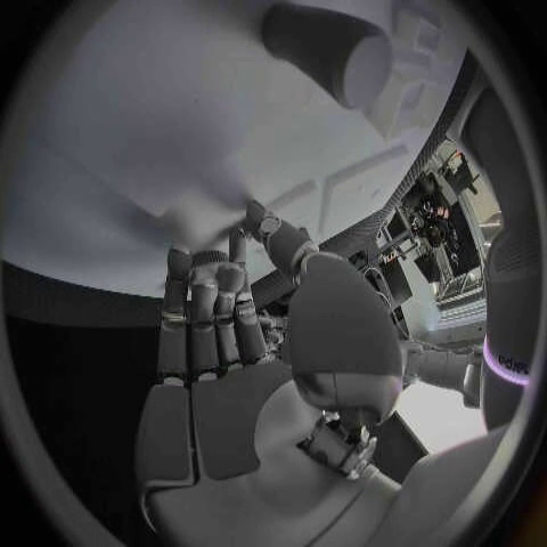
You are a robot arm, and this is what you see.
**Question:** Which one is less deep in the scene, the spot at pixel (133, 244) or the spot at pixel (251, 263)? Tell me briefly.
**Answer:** The spot at pixel (133, 244), it seems.

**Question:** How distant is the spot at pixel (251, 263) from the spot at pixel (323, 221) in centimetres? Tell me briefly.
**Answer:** About 11.0 centimetres, straight-line.

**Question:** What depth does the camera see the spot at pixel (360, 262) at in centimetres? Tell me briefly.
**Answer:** Approximately 105.1 centimetres.

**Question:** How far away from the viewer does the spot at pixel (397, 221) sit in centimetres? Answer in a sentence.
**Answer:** It's about 113.6 centimetres away.

